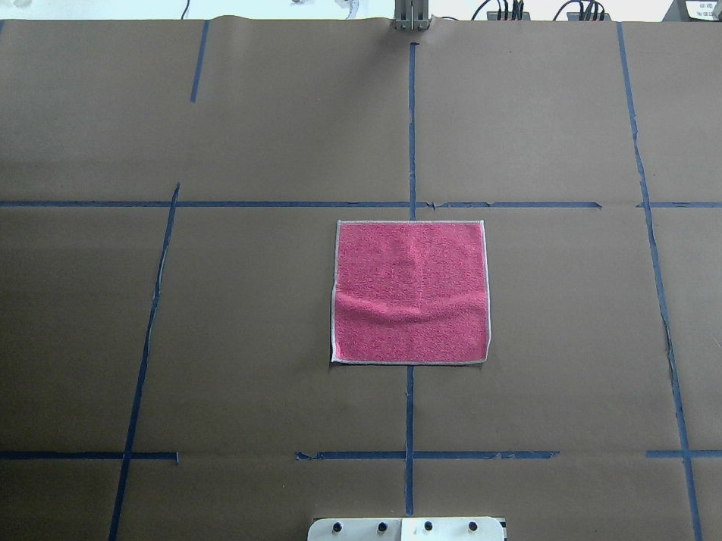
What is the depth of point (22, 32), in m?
1.023
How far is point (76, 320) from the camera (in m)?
0.820
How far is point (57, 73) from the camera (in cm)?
98.2
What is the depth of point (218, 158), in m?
0.928
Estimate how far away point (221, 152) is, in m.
0.930
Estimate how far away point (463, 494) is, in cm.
73.8
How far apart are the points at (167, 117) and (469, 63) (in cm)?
56.1
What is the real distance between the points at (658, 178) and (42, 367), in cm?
103.1
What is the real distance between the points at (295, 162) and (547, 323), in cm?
50.9
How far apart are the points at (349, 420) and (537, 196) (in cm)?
47.7
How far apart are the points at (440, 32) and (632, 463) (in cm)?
82.6
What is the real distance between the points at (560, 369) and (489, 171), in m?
0.357
